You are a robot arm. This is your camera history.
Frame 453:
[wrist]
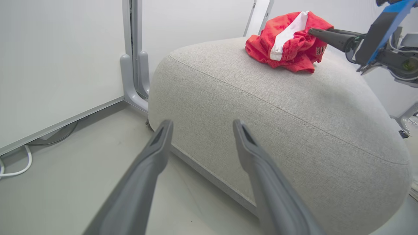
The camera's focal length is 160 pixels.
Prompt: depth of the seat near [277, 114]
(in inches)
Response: 10.7 inches

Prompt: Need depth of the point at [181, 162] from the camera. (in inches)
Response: 21.4 inches

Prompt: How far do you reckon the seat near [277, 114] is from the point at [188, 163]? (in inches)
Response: 11.9 inches

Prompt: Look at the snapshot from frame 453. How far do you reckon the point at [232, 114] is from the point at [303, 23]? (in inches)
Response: 9.4 inches

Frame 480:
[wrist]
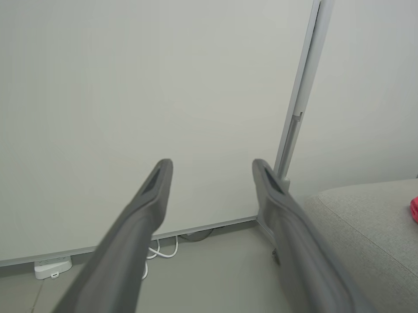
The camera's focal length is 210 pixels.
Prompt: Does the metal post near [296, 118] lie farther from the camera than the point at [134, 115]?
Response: Yes

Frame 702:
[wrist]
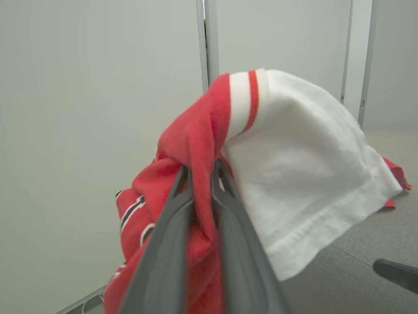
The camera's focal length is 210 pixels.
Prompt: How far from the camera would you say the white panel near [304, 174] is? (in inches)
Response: 4.3 inches

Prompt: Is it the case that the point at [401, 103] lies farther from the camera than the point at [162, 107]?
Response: Yes

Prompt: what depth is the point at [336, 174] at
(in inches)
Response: 4.3 inches

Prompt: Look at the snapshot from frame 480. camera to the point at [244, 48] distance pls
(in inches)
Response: 22.6 inches

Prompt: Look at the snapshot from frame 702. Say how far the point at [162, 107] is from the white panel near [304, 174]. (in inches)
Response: 23.9 inches

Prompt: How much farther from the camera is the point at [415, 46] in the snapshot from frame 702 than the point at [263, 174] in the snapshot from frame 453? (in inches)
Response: 35.1 inches

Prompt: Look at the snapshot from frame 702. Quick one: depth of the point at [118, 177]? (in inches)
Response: 25.0 inches

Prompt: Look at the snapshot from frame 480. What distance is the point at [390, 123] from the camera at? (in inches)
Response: 36.6 inches

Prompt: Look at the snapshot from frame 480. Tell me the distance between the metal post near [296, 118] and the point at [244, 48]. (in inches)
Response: 12.4 inches

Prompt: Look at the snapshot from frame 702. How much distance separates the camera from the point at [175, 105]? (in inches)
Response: 27.1 inches

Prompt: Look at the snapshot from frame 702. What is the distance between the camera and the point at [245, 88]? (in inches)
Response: 3.5 inches

